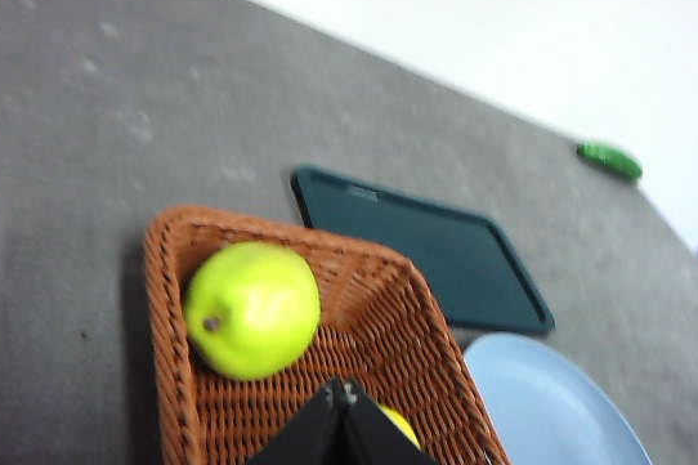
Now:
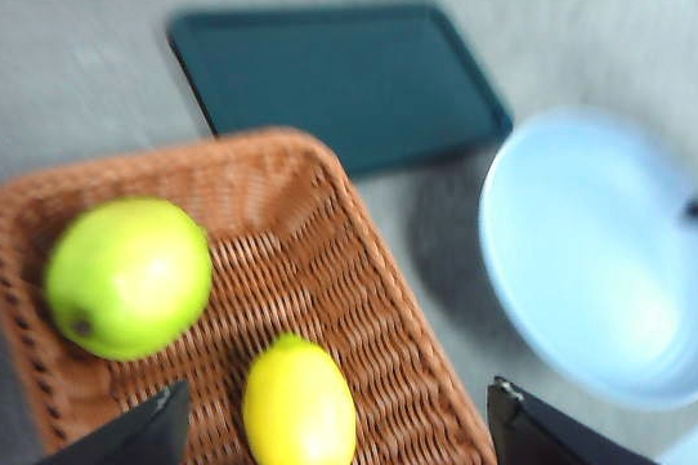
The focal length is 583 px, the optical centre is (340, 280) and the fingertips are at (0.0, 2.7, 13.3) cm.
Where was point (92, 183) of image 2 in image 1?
[237, 229]
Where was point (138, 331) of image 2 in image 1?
[256, 342]
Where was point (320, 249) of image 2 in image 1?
[396, 352]
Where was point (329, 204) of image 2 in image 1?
[412, 312]
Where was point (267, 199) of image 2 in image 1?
[357, 297]
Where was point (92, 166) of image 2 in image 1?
[241, 218]
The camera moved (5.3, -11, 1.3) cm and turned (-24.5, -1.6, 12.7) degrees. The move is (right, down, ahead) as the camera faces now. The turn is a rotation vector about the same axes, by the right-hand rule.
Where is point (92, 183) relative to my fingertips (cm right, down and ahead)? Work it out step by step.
Same point in image 1: (237, 229)
Lens distortion: small
Without the rotation = (237, 229) rotated by (24.5, 1.6, -12.7) degrees = (201, -19)
Disparity in y = -19 - 183 = -202 px
Pixels from centre = -19 - 280 = -299 px
Depth = (focal length * move down - pixels from centre * move ahead) / disparity = (583 * (-11) - (-299) * 1.3) / (-202) = (-6413 - (-388.7)) / (-202) = -6024.3 / (-202) = 29.8 cm
Right of the camera = (x - centre x) * depth / focal length = (92 - 340) * 29.8 / 583 = -12.7 cm
Down from the camera = (y - centre y) * depth / focal length = (183 - 280) * 29.8 / 583 = -5.0 cm
From the fingertips = (right, down, depth) - fingertips = (-12.7, -5.0, 29.8) - (0.0, 2.7, 13.3) = (-12.7, -7.7, 16.5) cm
Between the fingers? no
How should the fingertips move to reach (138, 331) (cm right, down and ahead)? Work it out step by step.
Same point in image 1: (256, 342)
Lens distortion: small
Without the rotation = (256, 342) rotated by (24.5, 1.6, -12.7) degrees = (257, 105)
Disparity in y = 105 - 331 = -226 px
Pixels from centre = 105 - 280 = -175 px
Depth = (focal length * move down - pixels from centre * move ahead) / disparity = (583 * (-11) - (-175) * 1.3) / (-226) = (-6413 - (-227.5)) / (-226) = -6185.5 / (-226) = 27.4 cm
Right of the camera = (x - centre x) * depth / focal length = (138 - 340) * 27.4 / 583 = -9.5 cm
Down from the camera = (y - centre y) * depth / focal length = (331 - 280) * 27.4 / 583 = 2.4 cm
From the fingertips = (right, down, depth) - fingertips = (-9.5, 2.4, 27.4) - (0.0, 2.7, 13.3) = (-9.5, -0.3, 14.1) cm
Between the fingers? no
